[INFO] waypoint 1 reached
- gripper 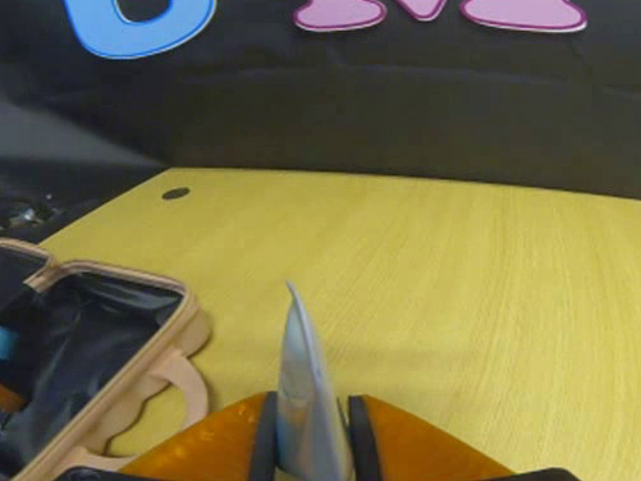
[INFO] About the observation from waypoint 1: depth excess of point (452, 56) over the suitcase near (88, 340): 0.114m
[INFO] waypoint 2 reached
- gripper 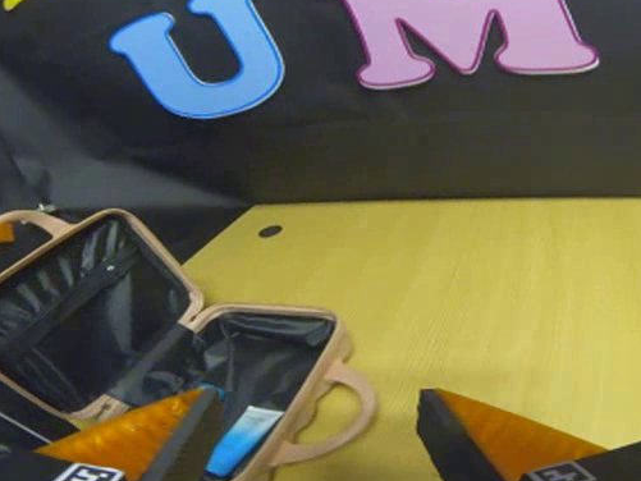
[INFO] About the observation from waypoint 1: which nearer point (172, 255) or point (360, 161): Point (172, 255)
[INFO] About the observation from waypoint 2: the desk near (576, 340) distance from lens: 0.380m
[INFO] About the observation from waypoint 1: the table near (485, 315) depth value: 0.340m
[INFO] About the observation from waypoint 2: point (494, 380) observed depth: 0.377m
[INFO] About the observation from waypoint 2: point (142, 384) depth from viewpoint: 0.425m
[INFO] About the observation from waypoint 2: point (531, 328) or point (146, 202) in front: Point (531, 328)
